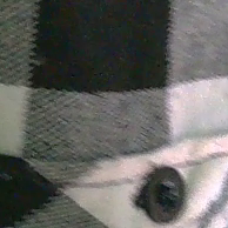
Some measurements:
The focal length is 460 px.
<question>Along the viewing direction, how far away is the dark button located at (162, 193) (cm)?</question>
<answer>It's 9.9 centimetres away.</answer>
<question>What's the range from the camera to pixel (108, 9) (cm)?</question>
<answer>It's roughly 8.6 centimetres from the lens.</answer>
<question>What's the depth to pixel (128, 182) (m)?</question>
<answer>Somewhere near 0.093 metres.</answer>
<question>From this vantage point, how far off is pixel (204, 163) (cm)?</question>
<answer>Close to 10.7 centimetres.</answer>
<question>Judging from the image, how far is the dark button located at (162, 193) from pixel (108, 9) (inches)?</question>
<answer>That's roughly 1.5 inches.</answer>
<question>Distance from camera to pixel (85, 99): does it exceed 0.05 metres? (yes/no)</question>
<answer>Yes.</answer>
